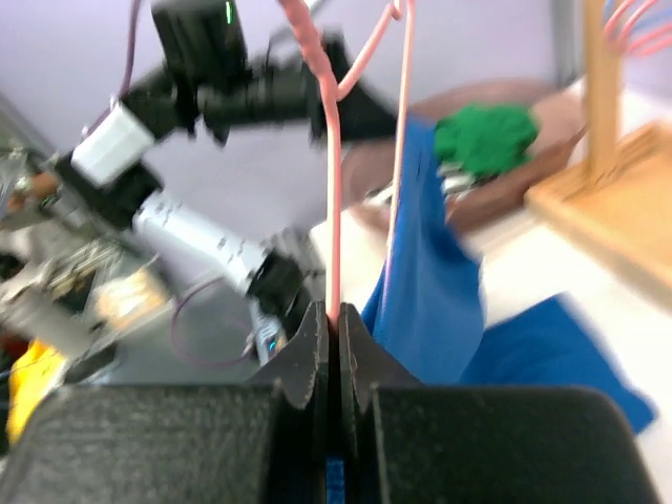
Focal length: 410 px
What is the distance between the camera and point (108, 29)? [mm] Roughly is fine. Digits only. 644
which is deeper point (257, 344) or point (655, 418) point (257, 344)
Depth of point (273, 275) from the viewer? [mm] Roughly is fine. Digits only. 615
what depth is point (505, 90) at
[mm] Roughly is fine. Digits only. 808
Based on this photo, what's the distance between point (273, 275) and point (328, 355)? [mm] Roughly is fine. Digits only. 529
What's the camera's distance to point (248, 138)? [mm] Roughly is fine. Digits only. 823
